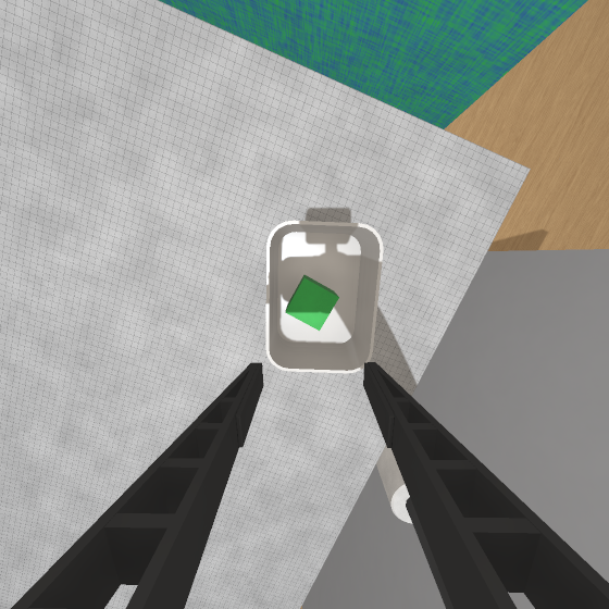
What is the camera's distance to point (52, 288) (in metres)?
0.34

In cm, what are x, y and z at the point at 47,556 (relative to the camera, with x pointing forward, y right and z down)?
(44.4, -47.9, 46.9)

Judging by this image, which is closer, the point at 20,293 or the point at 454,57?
the point at 20,293

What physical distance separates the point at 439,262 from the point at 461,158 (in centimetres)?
13.4

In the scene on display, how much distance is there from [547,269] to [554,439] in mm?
371

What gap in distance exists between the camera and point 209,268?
337mm

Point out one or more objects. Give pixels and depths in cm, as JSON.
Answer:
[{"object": "block", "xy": [311, 302], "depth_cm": 29.0}, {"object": "bin", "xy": [334, 271], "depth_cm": 33.5}]

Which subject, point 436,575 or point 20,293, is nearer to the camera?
point 436,575

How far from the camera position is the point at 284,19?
53.6 cm

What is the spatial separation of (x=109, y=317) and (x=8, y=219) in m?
0.18

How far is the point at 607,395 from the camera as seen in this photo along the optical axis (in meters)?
0.39

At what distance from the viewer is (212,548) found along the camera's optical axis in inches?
17.38

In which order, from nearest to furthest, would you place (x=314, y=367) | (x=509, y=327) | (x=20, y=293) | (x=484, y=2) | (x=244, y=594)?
(x=314, y=367) < (x=20, y=293) < (x=484, y=2) < (x=244, y=594) < (x=509, y=327)

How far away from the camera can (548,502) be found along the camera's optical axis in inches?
16.27

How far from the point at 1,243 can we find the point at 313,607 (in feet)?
5.12

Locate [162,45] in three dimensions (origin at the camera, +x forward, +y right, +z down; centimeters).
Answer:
(28.3, -16.9, -30.8)

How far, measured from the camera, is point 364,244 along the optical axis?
301mm

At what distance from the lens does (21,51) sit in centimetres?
28.4
